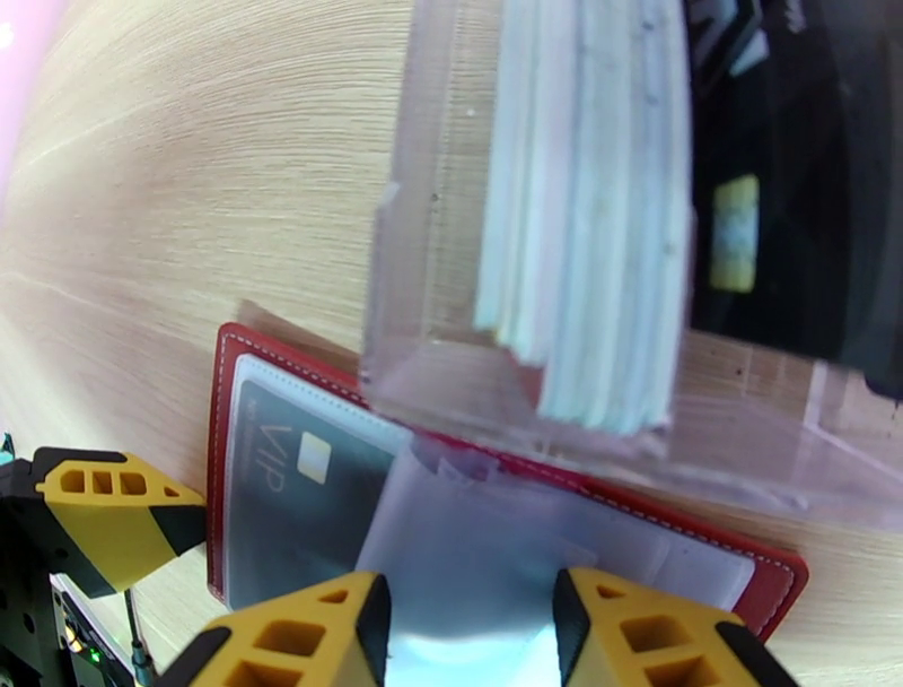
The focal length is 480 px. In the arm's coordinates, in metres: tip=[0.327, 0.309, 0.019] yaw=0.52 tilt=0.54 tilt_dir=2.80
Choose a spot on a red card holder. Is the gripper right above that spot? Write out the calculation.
Red card holder: pixel (776, 585)
Spot straight below the gripper: (488, 577)
Error right in the image ~ 0.065 m
Error up in the image ~ -0.001 m
Image right, in the arm's axes = (cos(yaw), sin(yaw)) = (cos(0.52), sin(0.52)) = (0.868, 0.497)
Image up, in the arm's axes = (-sin(yaw), cos(yaw)) = (-0.497, 0.868)
Move = error right * image right + error up * image up = 0.065 * (0.868, 0.497) + (-0.001) * (-0.497, 0.868) = (0.057, 0.031) m
Goal = tip + move = (0.327, 0.309) + (0.057, 0.031) = (0.384, 0.340) m
Distance to move = sqrt(0.057**2 + 0.031**2) = 0.065 m
Lined up (within 0.02 m)? 0.065 >= 0.02, so no
